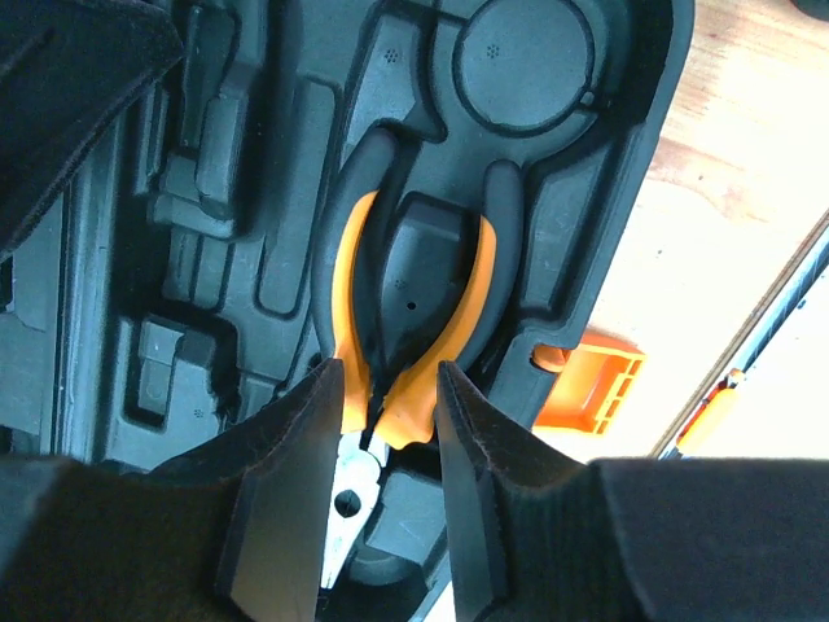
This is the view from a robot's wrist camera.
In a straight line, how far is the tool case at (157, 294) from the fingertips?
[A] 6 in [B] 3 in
[B]
